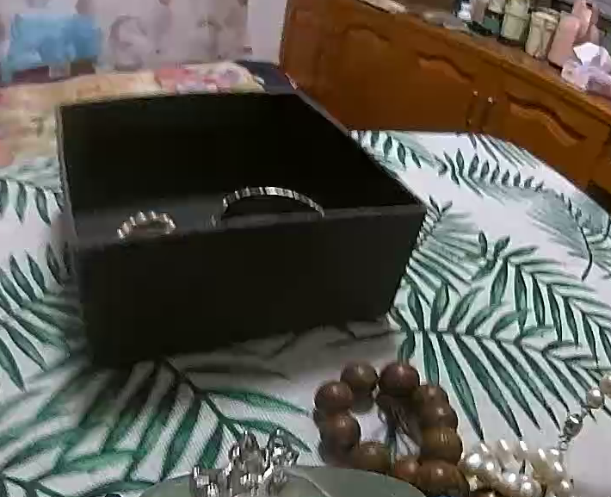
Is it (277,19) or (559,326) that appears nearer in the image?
(559,326)

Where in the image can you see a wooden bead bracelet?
(389, 417)

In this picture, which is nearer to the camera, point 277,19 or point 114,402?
point 114,402

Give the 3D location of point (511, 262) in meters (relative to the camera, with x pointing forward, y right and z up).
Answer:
(0.292, 0.119, -0.004)

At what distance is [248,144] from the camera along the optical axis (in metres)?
0.28

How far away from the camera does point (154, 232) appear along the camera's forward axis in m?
0.15

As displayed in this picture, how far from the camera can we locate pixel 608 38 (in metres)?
1.34

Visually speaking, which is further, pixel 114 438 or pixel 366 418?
pixel 366 418

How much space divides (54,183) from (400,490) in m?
0.25

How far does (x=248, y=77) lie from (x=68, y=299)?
4.357 feet

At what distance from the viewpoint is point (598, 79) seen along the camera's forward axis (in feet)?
3.96

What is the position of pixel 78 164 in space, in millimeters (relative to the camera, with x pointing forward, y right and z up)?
(245, -111, 46)

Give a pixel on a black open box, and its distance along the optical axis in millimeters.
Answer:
(233, 245), 169 millimeters

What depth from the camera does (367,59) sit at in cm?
181.6

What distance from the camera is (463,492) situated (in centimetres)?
13.8

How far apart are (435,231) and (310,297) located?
12.8cm

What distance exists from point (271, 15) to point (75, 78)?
3.734 feet

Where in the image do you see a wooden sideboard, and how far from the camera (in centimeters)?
[543,107], 126.3 centimeters

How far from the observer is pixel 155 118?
256 millimetres

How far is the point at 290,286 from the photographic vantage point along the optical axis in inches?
7.53
